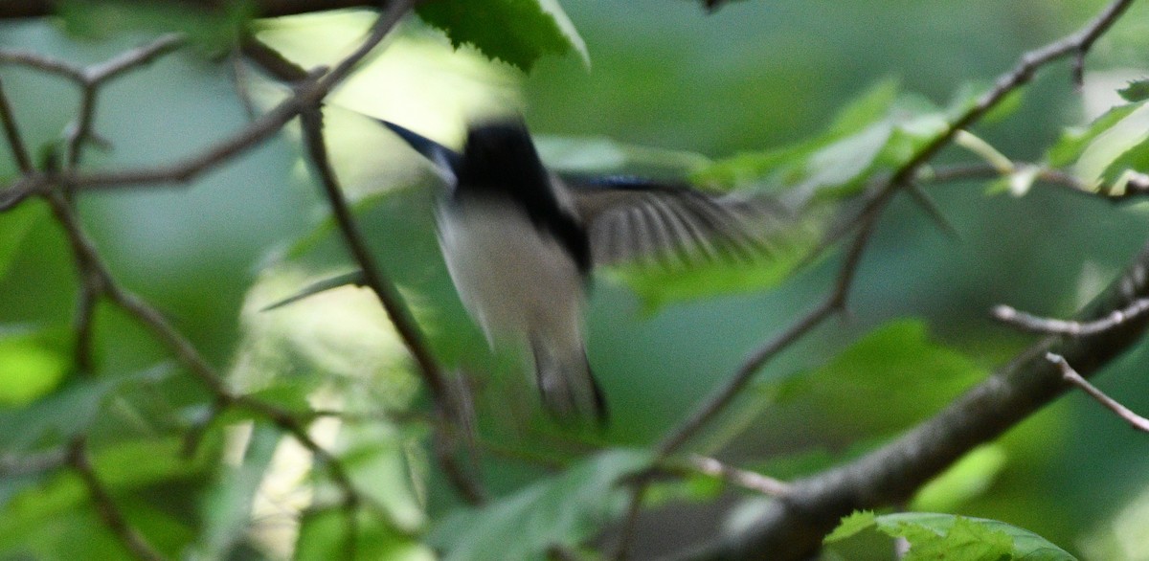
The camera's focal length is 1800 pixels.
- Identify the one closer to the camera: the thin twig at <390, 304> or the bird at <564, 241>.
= thin twig
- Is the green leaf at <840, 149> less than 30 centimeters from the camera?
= No
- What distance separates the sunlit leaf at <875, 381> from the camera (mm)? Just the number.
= 683
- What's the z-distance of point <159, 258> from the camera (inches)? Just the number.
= 36.3
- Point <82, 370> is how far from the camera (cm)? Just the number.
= 67.9
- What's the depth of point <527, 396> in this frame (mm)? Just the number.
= 717
